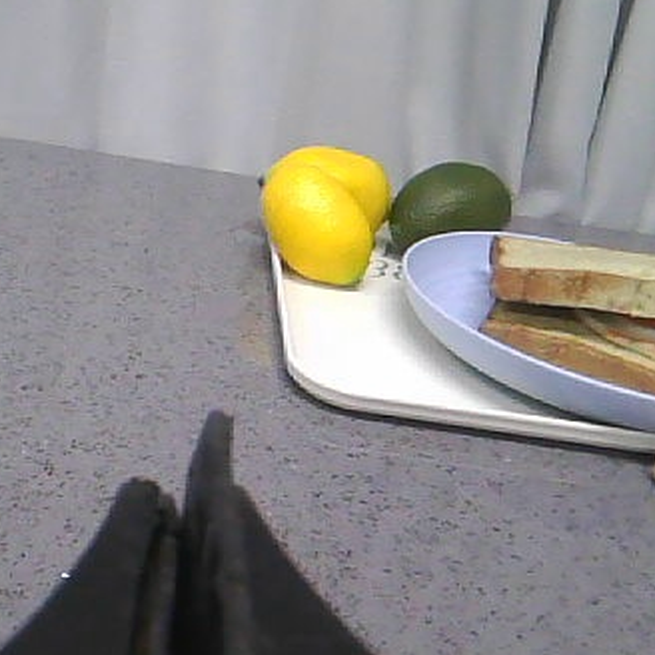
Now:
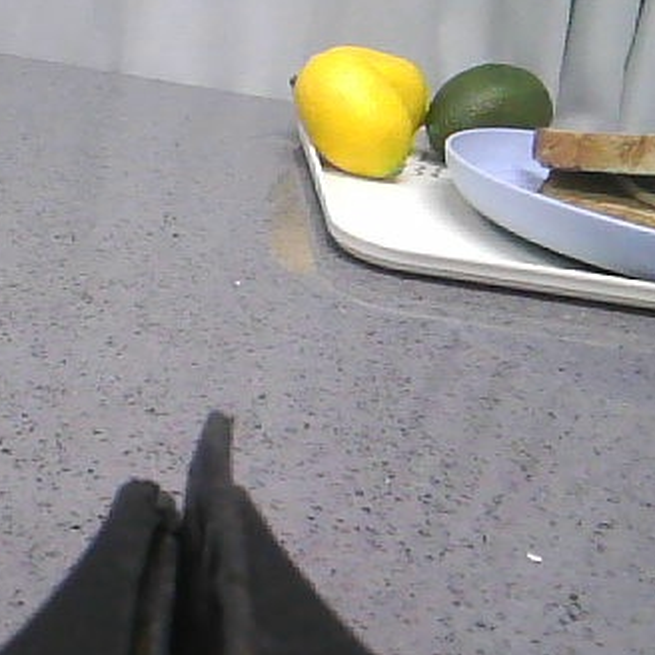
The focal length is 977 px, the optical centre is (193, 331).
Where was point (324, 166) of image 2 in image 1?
[287, 276]
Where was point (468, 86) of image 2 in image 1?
[429, 188]
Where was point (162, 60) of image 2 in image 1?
[138, 138]
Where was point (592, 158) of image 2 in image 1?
[538, 292]
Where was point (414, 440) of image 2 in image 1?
hidden
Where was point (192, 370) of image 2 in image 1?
hidden
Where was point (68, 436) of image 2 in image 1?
hidden
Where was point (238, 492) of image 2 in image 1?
on the gripper
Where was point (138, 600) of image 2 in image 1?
on the gripper
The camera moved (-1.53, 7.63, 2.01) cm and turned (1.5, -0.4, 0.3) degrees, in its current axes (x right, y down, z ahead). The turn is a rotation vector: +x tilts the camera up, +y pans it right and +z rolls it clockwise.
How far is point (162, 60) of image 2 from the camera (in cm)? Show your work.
Match in image 1: (138, 138)
Lens distortion: small
Corrected for the turn = (138, 138) rotated by (-1.5, 0.4, -0.3) degrees = (144, 165)
Shift in y = 165 - 60 = 105 px
Pixels from centre = 165 - 331 = -166 px
Depth = (focal length × move down - pixels from centre × move ahead) / shift = (977 × 7.63 - (-166) × 2.01) / 105 = (7454.51 - (-333.66)) / 105 = 7788.17 / 105 = 74.2 cm
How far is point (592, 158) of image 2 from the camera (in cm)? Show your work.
Match in image 1: (538, 292)
Lens distortion: small
Corrected for the turn = (538, 292) rotated by (-1.5, 0.4, -0.3) degrees = (545, 316)
Shift in y = 316 - 158 = 158 px
Pixels from centre = 316 - 331 = -15 px
Depth = (focal length × move down - pixels from centre × move ahead) / shift = (977 × 7.63 - (-15) × 2.01) / 158 = (7454.51 - (-30.15)) / 158 = 7484.66 / 158 = 47.4 cm
